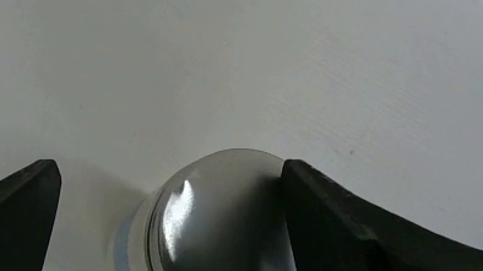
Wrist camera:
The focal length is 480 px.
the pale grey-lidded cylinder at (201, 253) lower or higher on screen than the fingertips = lower
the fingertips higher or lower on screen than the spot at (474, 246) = higher
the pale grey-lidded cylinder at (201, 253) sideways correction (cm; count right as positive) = 1.0
